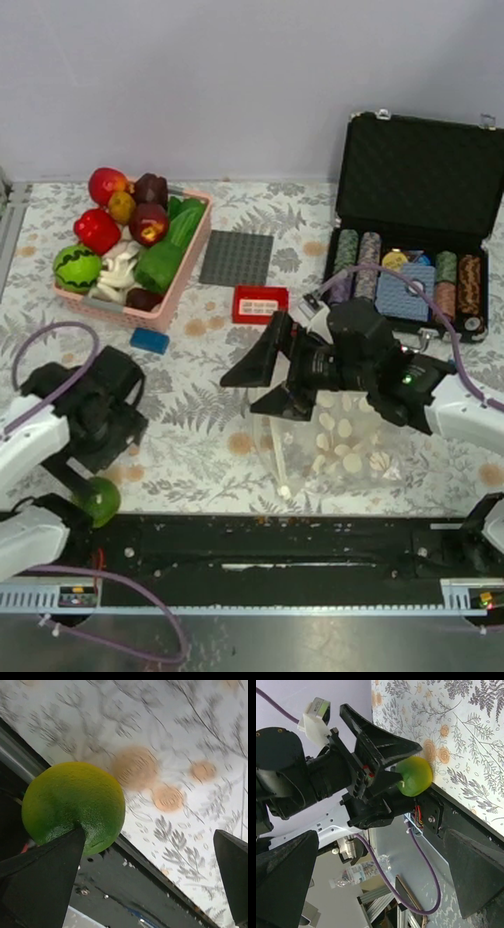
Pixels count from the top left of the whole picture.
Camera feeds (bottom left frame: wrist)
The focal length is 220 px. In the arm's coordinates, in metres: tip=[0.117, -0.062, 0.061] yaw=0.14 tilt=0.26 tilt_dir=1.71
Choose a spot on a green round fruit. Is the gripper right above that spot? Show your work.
Green round fruit: at (73, 806)
Spot straight below the gripper: (148, 790)
Offset right in the picture ≈ -0.048 m
Offset up in the picture ≈ 0.020 m (as if seen from straight overhead; perspective puts the point's pixel below the landing spot)
Picture right, in the arm's axes = (cos(yaw), sin(yaw)) = (cos(0.14), sin(0.14)) = (0.990, 0.140)
Picture up, in the arm's axes = (-sin(yaw), cos(yaw)) = (-0.140, 0.990)
Move = offset right × picture right + offset up × picture up = -0.048 × (0.990, 0.140) + 0.020 × (-0.140, 0.990) = (-0.050, 0.013) m
Goal = tip + move = (0.117, -0.062) + (-0.050, 0.013) = (0.067, -0.049) m
Length of the move = √((-0.050)² + 0.013²) = 0.052 m
Lined up (within 0.02 m)? 0.052 ≥ 0.02, so no
